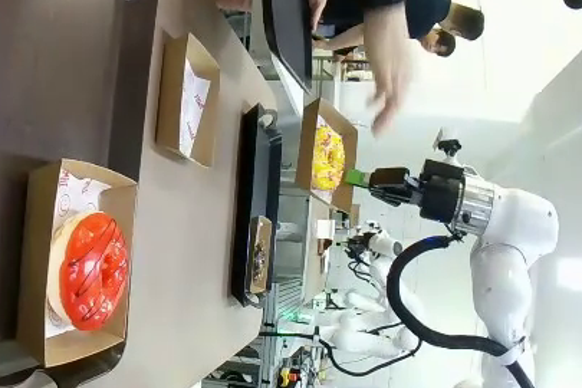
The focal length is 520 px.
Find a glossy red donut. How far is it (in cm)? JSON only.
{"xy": [97, 266], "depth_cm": 39.5}
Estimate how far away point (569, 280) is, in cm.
291.6
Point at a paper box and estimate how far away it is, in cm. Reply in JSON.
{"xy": [183, 52], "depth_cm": 56.9}
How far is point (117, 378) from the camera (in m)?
0.529
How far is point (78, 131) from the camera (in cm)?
41.5
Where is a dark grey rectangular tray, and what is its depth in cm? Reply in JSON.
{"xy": [23, 69], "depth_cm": 33.6}
